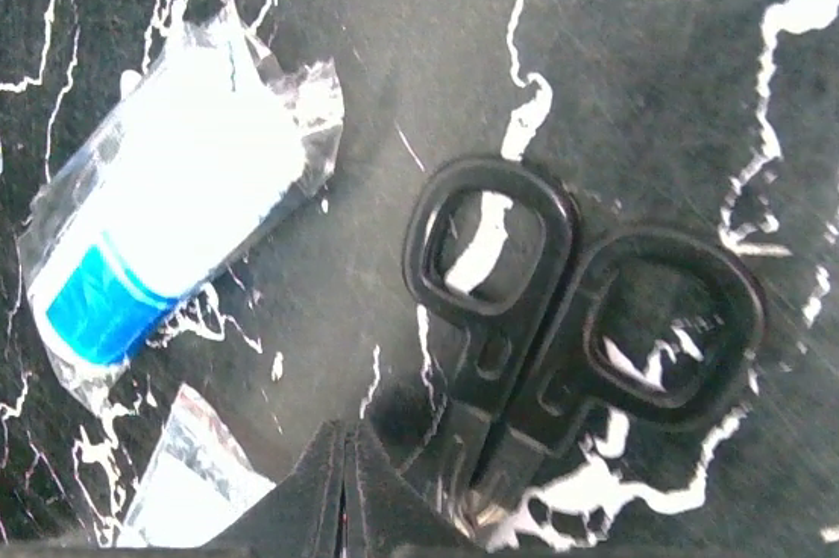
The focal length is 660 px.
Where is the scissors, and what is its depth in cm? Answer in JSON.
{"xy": [533, 375], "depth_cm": 12.3}
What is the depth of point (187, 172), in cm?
12.8
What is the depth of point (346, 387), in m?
0.155
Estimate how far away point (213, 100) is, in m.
0.122
